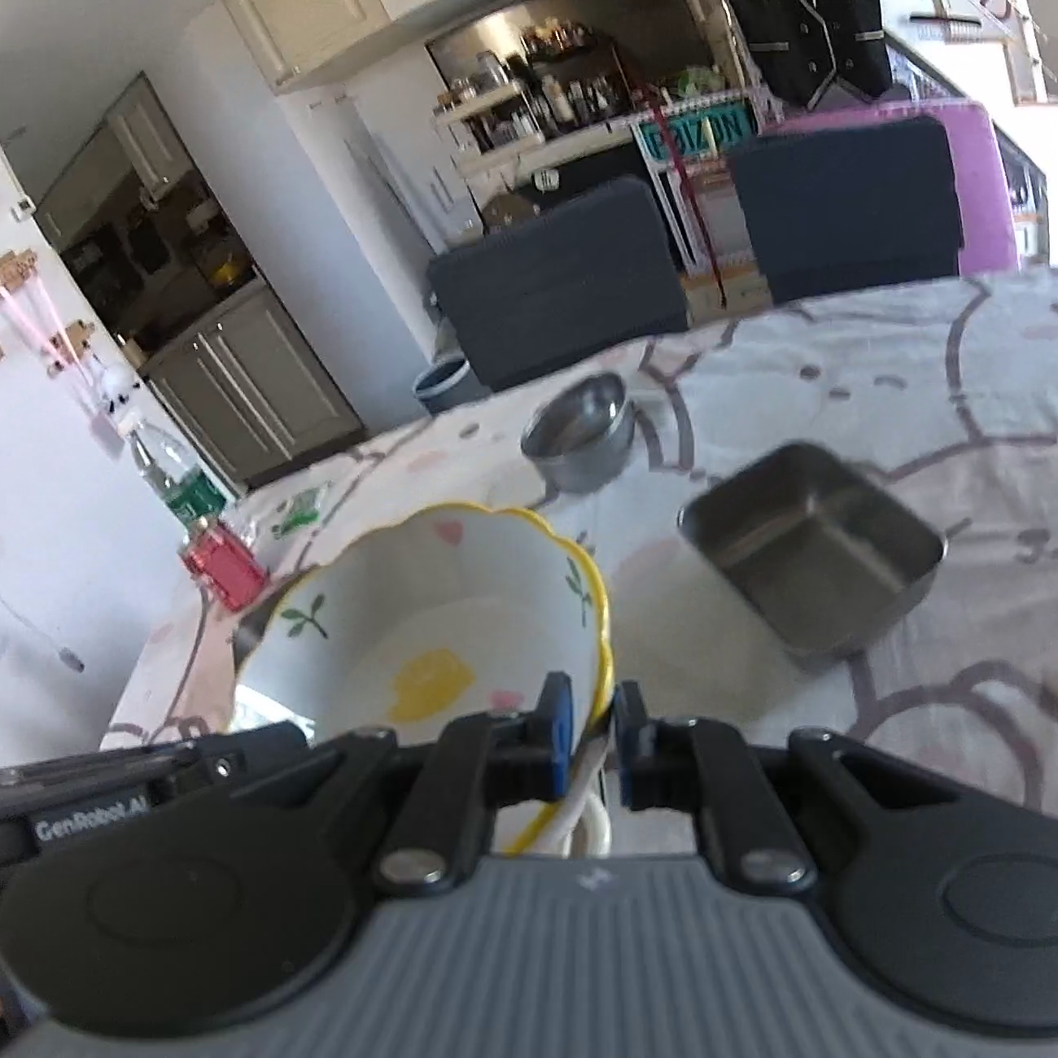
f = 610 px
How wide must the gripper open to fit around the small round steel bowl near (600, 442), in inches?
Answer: Close to 3.4 in.
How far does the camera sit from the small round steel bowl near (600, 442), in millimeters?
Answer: 440 mm.
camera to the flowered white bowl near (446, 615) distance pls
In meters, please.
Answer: About 0.206 m from the camera.
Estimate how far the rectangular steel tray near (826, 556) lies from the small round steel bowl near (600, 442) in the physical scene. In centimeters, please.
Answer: Roughly 18.4 cm.
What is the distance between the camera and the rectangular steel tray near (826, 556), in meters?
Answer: 0.347 m, roughly.
